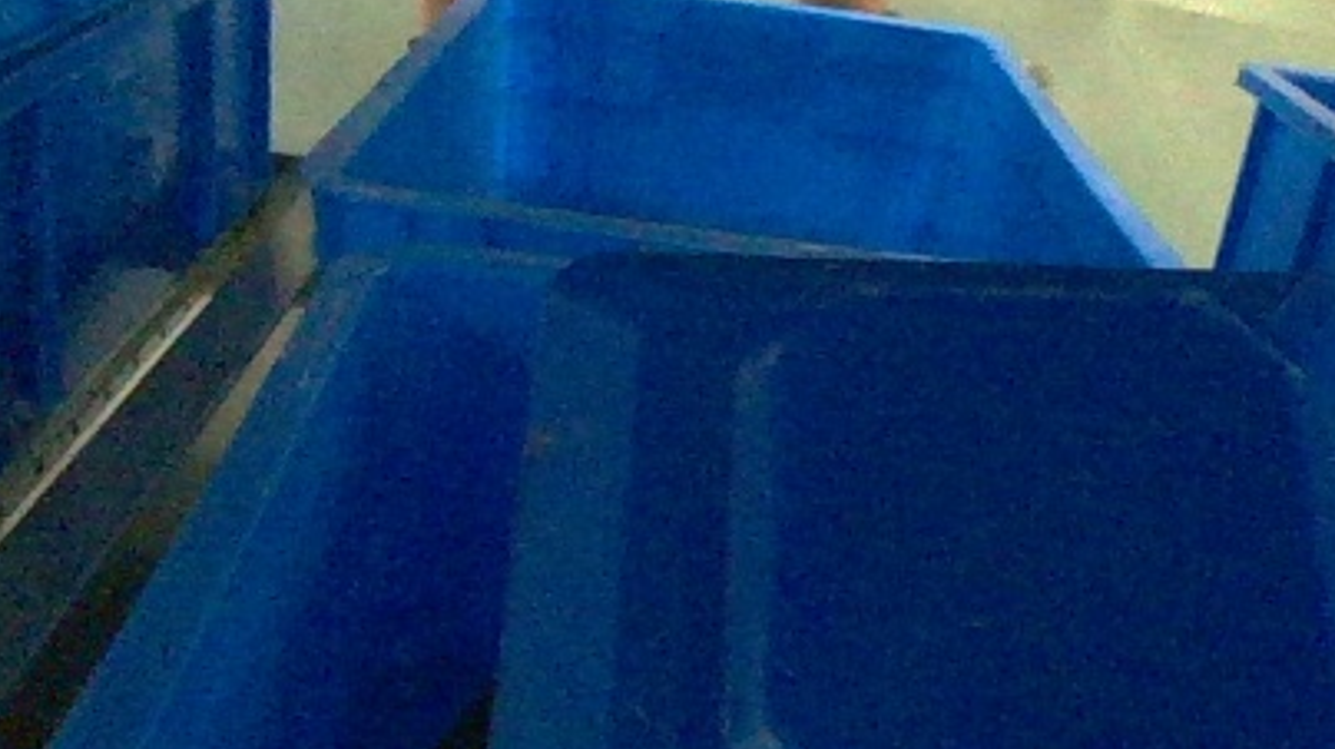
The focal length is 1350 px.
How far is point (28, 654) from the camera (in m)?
0.453
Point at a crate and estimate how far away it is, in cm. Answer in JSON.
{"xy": [571, 114], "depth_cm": 83.7}
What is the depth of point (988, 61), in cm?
78.5
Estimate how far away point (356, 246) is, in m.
0.451
